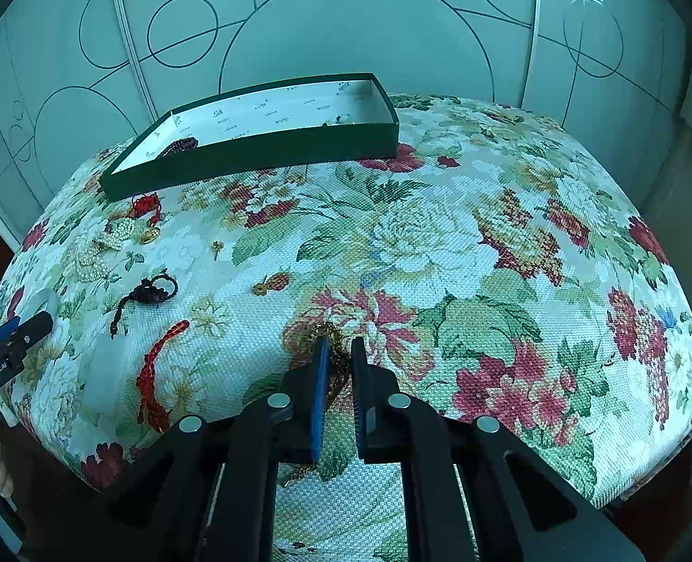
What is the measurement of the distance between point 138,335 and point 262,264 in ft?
0.315

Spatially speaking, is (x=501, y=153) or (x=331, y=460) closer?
(x=331, y=460)

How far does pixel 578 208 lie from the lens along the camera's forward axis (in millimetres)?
195

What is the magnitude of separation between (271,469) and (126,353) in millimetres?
143

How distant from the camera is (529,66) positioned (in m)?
0.316

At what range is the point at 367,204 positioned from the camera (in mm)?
199

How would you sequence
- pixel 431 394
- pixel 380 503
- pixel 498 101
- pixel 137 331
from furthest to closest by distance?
pixel 498 101 → pixel 137 331 → pixel 431 394 → pixel 380 503

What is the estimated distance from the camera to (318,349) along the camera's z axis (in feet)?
0.363

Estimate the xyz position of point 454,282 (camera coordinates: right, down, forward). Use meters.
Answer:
(0.062, 0.001, 0.155)

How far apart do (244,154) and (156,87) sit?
1.319 feet

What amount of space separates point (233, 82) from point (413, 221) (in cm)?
43.9

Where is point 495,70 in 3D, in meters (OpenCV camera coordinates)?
(0.263, -0.363, 0.342)

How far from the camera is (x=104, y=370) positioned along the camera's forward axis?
12.7cm

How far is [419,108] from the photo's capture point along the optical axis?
1.052 feet

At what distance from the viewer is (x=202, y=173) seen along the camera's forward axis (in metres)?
0.236

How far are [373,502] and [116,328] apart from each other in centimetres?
18.3

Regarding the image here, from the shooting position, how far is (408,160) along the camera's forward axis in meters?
0.236

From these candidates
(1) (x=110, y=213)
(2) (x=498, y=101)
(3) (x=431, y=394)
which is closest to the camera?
(3) (x=431, y=394)

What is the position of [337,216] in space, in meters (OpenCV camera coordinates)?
(-0.006, -0.045, 0.193)

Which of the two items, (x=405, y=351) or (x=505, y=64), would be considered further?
(x=505, y=64)

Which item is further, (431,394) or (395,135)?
(395,135)

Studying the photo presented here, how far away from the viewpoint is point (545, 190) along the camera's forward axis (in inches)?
8.25

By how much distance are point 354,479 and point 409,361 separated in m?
0.061
